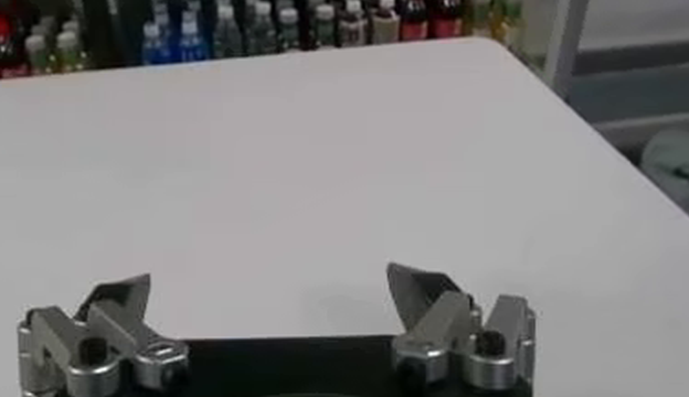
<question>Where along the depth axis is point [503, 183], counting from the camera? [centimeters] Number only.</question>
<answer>42.8</answer>
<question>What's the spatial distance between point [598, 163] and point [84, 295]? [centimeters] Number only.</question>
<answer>35.3</answer>
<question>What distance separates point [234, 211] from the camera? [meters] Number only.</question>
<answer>0.397</answer>
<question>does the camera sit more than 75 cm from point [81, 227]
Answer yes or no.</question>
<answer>no</answer>
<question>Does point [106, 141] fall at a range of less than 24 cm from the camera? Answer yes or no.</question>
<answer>no</answer>
